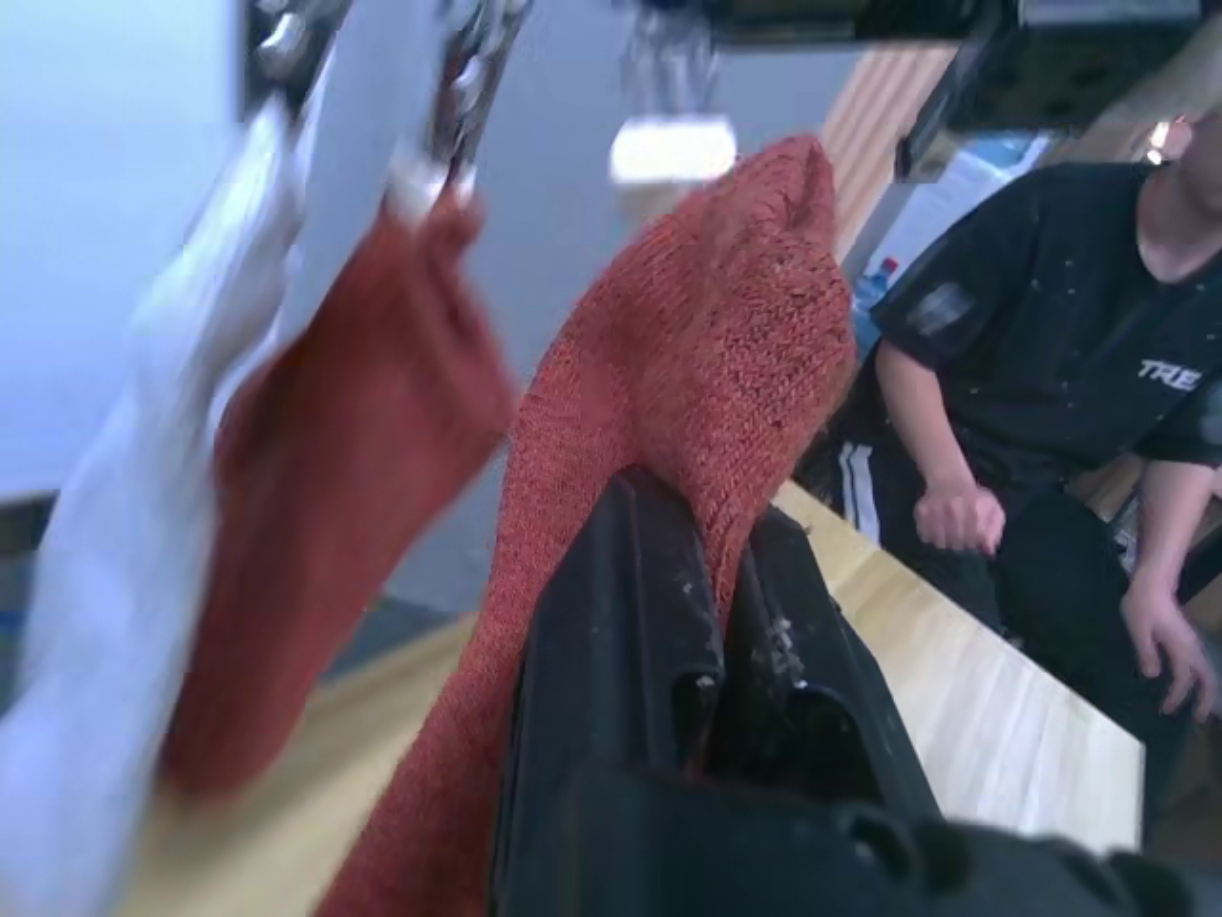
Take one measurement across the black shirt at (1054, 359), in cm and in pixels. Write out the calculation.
Real span ≈ 41.0 cm
Opposite edges: (1035, 172), (1067, 476)
Span in the image = sqrt((1067 - 1035)^2 + (476 - 172)^2) = 306 px
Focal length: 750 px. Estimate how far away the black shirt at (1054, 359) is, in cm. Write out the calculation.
Distance from the camera = focal length * real span / span in the image = 750 * 41.0 / 306 = 100.5 cm
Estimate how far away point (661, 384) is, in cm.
9.0
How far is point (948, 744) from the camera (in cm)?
52.1
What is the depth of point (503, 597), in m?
0.098
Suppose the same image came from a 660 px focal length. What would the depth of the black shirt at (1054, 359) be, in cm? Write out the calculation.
Distance from the camera = focal length * real span / span in the image = 660 * 41.0 / 306 = 88.4 cm
